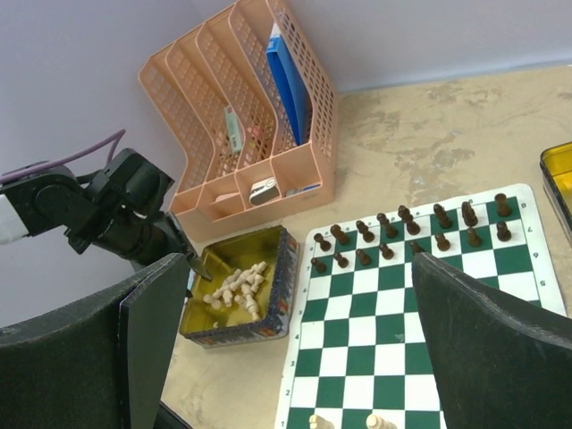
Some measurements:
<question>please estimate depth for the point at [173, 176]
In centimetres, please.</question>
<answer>About 91.6cm</answer>
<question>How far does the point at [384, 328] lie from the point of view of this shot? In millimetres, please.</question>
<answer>About 473mm</answer>
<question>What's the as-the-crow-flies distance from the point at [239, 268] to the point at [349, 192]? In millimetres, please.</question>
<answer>About 235mm</answer>
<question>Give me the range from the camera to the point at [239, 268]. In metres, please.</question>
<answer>About 0.690m</answer>
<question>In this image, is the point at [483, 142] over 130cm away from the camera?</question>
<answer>No</answer>
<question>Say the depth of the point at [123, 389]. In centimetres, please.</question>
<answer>About 9.8cm</answer>
